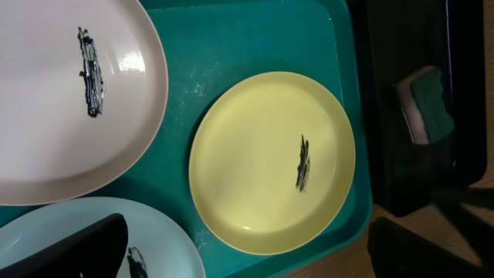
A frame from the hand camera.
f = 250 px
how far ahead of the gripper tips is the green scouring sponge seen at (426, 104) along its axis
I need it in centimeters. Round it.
roughly 22 cm
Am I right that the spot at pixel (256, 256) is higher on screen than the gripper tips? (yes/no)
no
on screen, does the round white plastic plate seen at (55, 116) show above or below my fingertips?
above
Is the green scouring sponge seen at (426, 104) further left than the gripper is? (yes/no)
no
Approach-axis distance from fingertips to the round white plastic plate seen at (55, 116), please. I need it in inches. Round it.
roughly 4 in
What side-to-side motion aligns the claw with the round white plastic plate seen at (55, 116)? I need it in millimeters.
150 mm left
